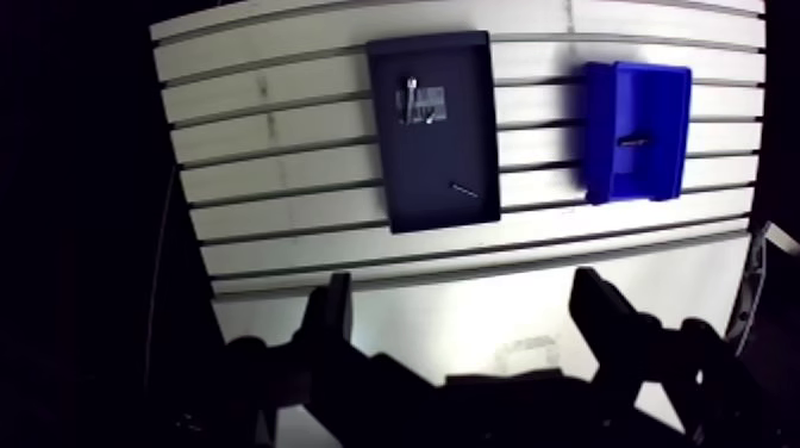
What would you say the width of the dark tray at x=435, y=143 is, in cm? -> 12.8 cm
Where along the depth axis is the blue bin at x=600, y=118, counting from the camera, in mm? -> 446 mm
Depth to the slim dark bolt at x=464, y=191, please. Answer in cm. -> 50.9 cm
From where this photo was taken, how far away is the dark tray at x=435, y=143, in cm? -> 49.1 cm
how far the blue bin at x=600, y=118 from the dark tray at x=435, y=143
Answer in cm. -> 18.7 cm
